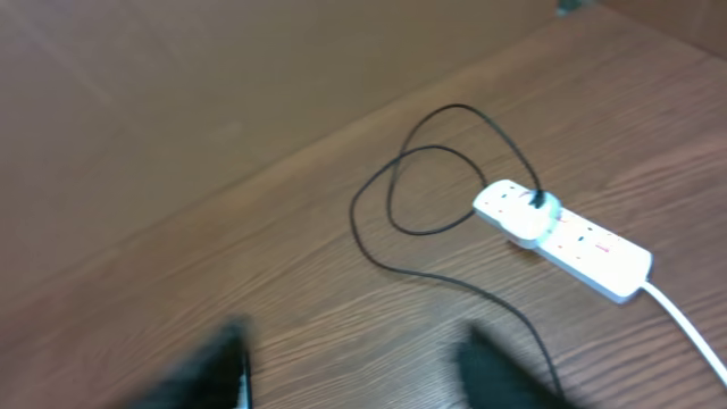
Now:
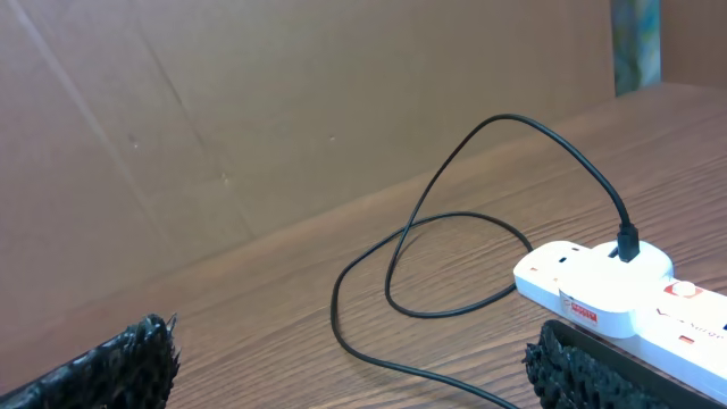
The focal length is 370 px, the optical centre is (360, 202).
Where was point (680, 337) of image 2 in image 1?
[557, 246]
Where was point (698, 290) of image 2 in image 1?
[572, 216]
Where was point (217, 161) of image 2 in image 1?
[223, 113]
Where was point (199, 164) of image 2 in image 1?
[207, 117]
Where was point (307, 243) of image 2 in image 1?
[314, 174]
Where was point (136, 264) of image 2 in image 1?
[168, 201]
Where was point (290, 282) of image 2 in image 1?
[312, 210]
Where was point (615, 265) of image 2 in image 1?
[531, 210]
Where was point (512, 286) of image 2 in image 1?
[473, 211]
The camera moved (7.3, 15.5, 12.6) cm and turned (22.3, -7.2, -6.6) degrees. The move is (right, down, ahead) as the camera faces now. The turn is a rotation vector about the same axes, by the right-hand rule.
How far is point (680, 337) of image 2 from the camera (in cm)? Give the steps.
Same point in image 1: (557, 246)
Lens distortion: small
Without the rotation = (557, 246) rotated by (-22.3, 7.2, 6.6) degrees = (643, 453)
Disparity in y = 453 − 337 = 116 px
Pixels from centre = 453 − 202 = 251 px
Depth = (focal length × move down − pixels from centre × move ahead) / disparity = (370 × 15.5 − 251 × 12.6) / 116 = (5735 − 3162.6) / 116 = 2572.4 / 116 = 22.2 cm
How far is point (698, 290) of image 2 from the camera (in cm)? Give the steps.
Same point in image 1: (572, 216)
Lens distortion: small
Without the rotation = (572, 216) rotated by (-22.3, 7.2, 6.6) degrees = (657, 414)
Disparity in y = 414 − 290 = 124 px
Pixels from centre = 414 − 202 = 212 px
Depth = (focal length × move down − pixels from centre × move ahead) / disparity = (370 × 15.5 − 212 × 12.6) / 124 = (5735 − 2671.2) / 124 = 3063.8 / 124 = 24.7 cm
